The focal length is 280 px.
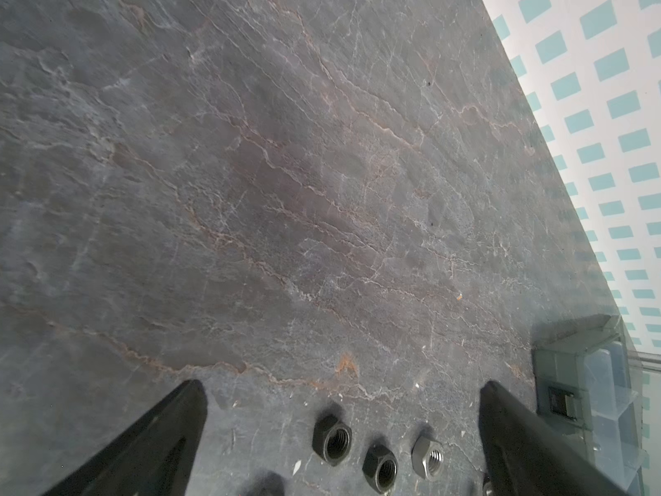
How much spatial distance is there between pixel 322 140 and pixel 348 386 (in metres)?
0.157

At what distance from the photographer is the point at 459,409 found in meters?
0.249

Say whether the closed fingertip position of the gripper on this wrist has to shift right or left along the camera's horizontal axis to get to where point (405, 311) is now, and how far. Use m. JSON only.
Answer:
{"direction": "right", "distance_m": 0.058}

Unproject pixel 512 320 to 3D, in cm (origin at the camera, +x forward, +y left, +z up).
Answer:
(31.7, -21.1, -7.9)

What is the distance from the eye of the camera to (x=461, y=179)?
284 mm

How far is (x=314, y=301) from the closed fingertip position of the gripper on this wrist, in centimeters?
8.5

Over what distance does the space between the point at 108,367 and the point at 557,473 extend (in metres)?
0.156

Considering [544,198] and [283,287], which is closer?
[283,287]

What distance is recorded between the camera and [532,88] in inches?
16.52

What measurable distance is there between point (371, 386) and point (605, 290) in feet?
2.071

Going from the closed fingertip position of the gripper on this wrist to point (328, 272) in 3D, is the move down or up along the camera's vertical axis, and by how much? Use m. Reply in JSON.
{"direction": "up", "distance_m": 0.033}

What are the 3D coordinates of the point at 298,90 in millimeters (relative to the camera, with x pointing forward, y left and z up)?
(184, 21, 99)

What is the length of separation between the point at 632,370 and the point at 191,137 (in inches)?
37.55

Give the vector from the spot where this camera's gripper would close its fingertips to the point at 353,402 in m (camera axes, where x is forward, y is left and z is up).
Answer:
(0.092, -0.013, -0.048)

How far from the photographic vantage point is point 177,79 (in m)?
0.145

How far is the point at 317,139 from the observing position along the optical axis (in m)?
0.190

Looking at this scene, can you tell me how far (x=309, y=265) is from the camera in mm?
179

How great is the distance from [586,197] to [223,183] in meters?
0.637

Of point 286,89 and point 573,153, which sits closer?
point 286,89

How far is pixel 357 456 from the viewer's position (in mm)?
186

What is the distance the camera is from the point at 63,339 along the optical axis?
11.5cm

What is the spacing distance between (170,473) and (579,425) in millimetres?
396

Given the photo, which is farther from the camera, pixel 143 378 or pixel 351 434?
pixel 351 434

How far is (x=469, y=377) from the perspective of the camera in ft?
0.860

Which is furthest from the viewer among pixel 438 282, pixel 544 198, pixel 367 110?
pixel 544 198

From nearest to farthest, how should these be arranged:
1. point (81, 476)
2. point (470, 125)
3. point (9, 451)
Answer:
1. point (81, 476)
2. point (9, 451)
3. point (470, 125)

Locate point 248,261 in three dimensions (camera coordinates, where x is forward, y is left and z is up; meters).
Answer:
(0.158, 0.046, -0.007)
